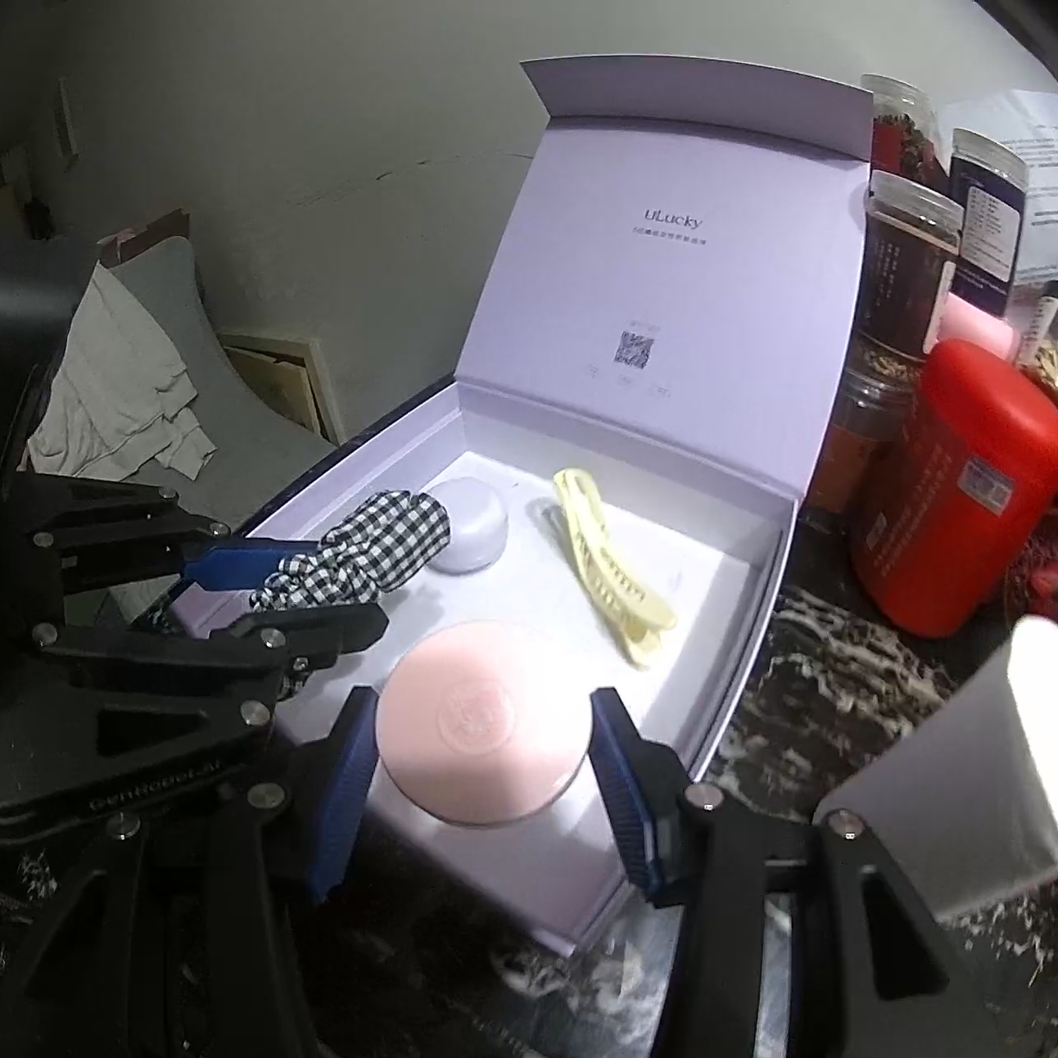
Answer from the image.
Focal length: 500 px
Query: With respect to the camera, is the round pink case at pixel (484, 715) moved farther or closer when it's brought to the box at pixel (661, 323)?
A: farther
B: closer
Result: A
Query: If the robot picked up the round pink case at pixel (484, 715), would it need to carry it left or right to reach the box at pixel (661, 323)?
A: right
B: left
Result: A
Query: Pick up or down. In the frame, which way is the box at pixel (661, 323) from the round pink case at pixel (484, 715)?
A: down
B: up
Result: B
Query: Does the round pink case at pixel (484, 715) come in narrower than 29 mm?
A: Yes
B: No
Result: B
